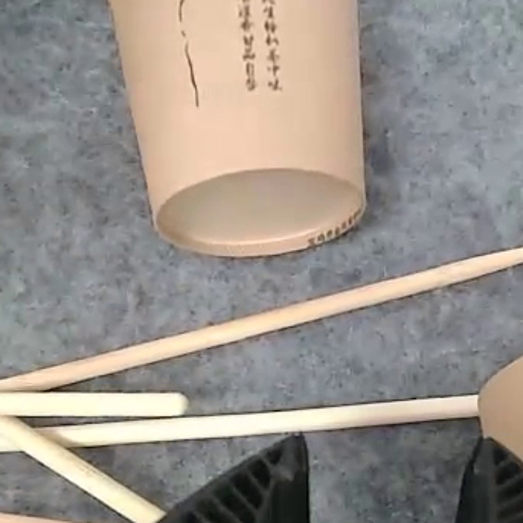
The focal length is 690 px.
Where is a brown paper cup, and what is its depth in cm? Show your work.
Position in the image: (243, 72)
Endpoints: (135, 122), (361, 112)
Size in pixels = √((361 − 135)² + (122 − 112)²) = 226 px
Actual size ≈ 5.4 cm
Distance from the camera = focal length × actual size ÷ size in pixels = 690 × 5.4 ÷ 226 = 16.5 cm
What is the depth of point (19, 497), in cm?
16.9
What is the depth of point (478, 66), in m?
0.22
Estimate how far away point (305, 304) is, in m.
0.18
